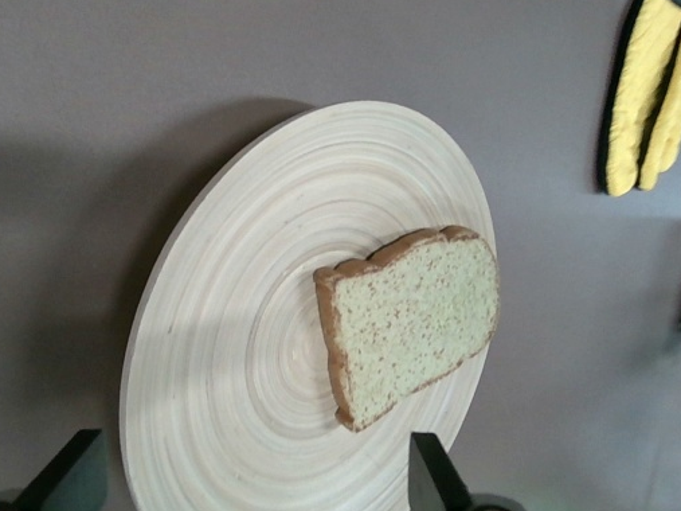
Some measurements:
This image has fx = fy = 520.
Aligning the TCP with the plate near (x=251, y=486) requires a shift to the left.
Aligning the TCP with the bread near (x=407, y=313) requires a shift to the right.
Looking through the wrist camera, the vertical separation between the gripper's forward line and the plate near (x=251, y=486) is 83 mm down.
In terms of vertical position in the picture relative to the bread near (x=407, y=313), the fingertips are further down.
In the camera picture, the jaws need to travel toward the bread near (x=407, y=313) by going up.
